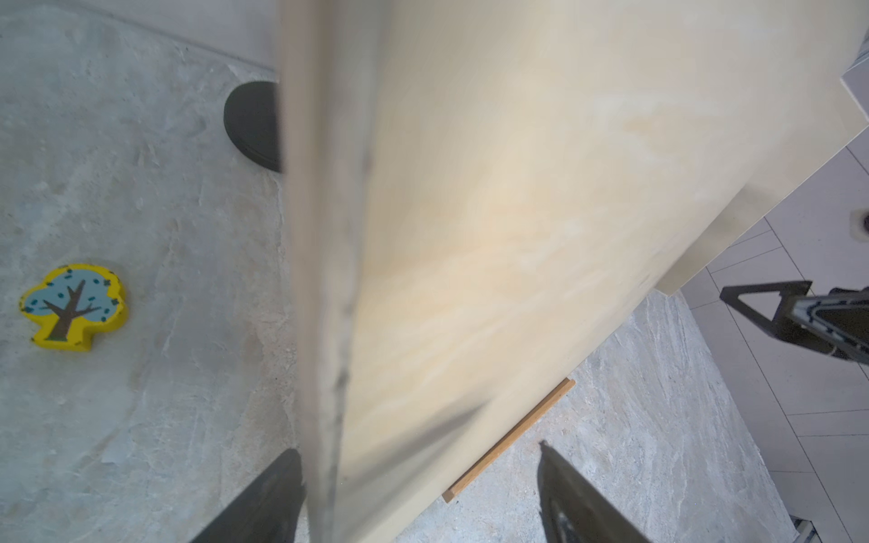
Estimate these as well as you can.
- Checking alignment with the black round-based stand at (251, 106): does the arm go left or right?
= left
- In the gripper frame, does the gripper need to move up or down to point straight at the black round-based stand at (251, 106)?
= up
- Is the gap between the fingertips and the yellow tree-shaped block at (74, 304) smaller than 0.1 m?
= no
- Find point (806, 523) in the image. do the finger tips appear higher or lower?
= higher
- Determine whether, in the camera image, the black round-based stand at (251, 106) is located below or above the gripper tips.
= above
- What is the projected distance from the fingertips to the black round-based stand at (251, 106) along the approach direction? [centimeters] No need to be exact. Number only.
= 31
